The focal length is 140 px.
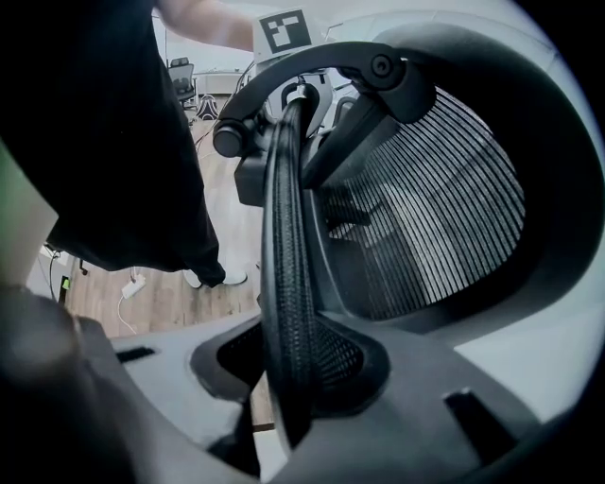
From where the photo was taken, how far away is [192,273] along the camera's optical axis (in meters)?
0.91

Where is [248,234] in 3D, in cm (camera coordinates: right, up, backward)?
(-42.9, 5.6, -114.4)

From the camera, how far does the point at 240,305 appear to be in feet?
3.06

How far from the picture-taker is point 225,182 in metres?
1.31

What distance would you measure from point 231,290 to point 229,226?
53.1 cm

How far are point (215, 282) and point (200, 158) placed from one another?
1511 millimetres

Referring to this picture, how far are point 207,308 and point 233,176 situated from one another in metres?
1.29

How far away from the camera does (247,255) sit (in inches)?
42.42

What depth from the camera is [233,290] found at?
96.2cm

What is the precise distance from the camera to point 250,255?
3.552 ft

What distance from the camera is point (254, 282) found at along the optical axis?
3.335 feet

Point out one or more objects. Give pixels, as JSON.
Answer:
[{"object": "backrest", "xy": [285, 265]}]

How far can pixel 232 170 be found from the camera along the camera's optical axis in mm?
1399

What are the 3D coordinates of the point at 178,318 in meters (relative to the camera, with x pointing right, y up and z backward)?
(-0.904, -0.569, -0.791)
